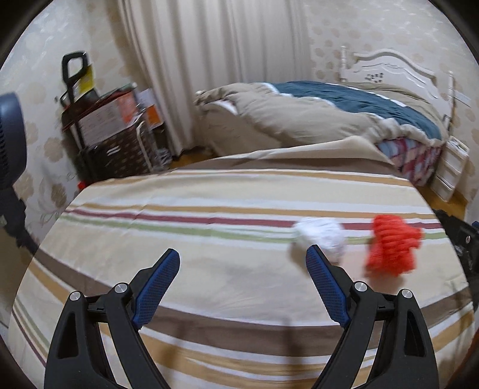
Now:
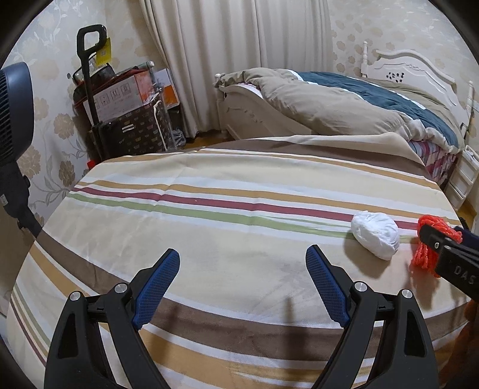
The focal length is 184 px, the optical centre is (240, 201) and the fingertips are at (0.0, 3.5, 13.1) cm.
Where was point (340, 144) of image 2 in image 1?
[298, 154]
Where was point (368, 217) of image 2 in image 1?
[309, 223]
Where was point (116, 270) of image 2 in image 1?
[101, 278]
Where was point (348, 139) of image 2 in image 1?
[306, 149]
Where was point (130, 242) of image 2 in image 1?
[112, 254]
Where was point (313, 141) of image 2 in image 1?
[272, 155]
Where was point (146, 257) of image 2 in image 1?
[125, 266]
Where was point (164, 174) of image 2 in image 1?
[140, 195]
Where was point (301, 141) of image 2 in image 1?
[260, 156]
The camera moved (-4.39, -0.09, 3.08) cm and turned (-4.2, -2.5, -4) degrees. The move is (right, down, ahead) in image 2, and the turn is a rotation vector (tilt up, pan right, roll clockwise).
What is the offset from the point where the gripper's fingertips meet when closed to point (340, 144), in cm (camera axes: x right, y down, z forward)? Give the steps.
In image 1: (298, 154)
Lens distortion: too large to triangulate
Estimated depth ≈ 26.7 cm
Right of the camera ≈ 17.0 cm
Down from the camera ≈ -9.6 cm
Offset = (right, down, depth) - fingertips = (17.0, -9.6, 26.7) - (0.0, 3.5, 13.1) = (17.0, -13.1, 13.6) cm
Between the fingers? no
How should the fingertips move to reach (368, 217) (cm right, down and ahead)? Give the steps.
In image 1: (309, 223)
Lens distortion: too large to triangulate
Estimated depth ≈ 14.0 cm
Right of the camera ≈ 11.9 cm
Down from the camera ≈ 1.5 cm
Offset = (right, down, depth) - fingertips = (11.9, 1.5, 14.0) - (0.0, 3.5, 13.1) = (11.9, -2.0, 0.9) cm
Between the fingers? no
